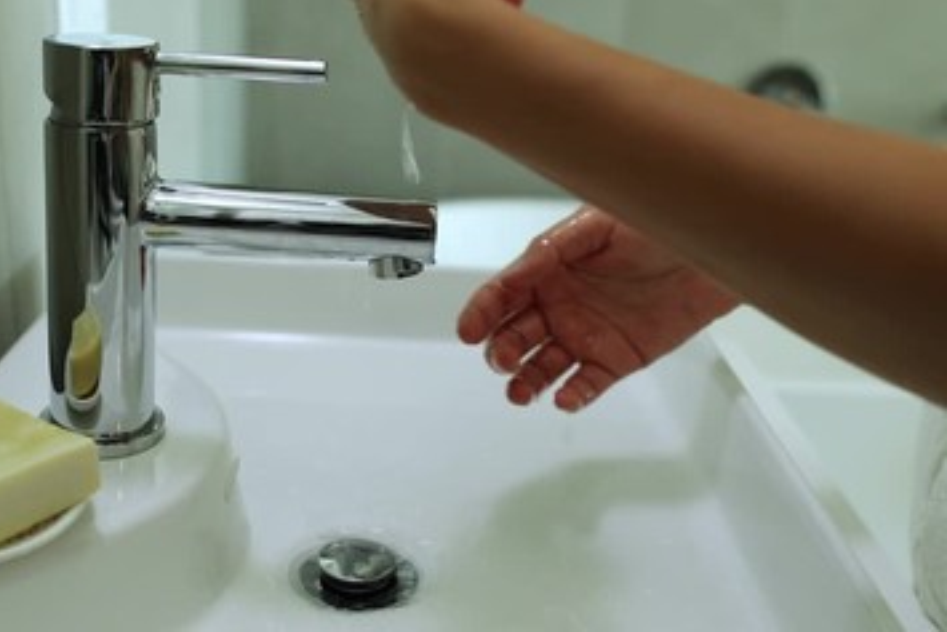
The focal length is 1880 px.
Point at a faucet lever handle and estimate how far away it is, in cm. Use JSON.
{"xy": [241, 68], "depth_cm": 80.2}
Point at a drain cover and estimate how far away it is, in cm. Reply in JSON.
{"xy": [356, 574], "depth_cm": 84.8}
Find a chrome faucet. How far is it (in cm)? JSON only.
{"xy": [161, 212], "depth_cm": 81.0}
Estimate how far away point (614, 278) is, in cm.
91.9
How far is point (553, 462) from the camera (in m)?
0.958
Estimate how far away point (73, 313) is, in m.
0.820
